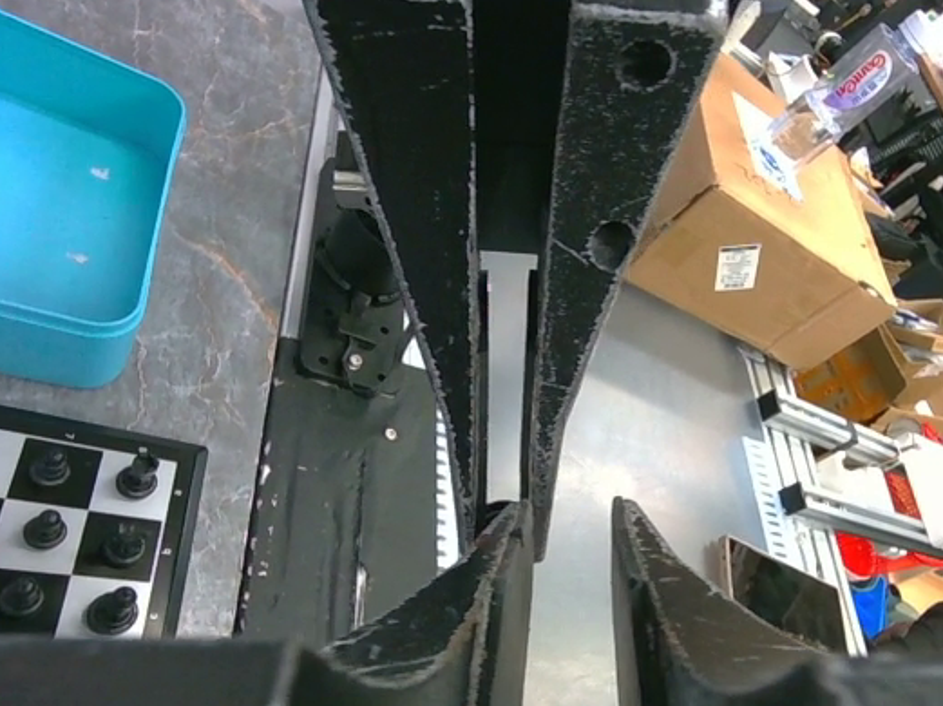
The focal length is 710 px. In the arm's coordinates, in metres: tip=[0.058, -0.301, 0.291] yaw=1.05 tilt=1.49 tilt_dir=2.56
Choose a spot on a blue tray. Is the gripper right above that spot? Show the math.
Blue tray: pixel (60, 187)
Spot straight below the gripper: (544, 531)
Gap right in the image ~ -0.170 m
Gap up in the image ~ 0.278 m
Image right, in the arm's axes = (cos(yaw), sin(yaw)) = (cos(1.05), sin(1.05)) = (0.498, 0.867)
Image up, in the arm's axes = (-sin(yaw), cos(yaw)) = (-0.867, 0.498)
Move = gap right * image right + gap up * image up = -0.170 * (0.498, 0.867) + 0.278 * (-0.867, 0.498) = (-0.326, -0.009) m
New position = tip + move = (0.058, -0.301) + (-0.326, -0.009) = (-0.268, -0.310) m
Distance to move = sqrt((-0.326)**2 + (-0.009)**2) = 0.326 m
Lined up (within 0.02 m)? 0.326 >= 0.02, so no
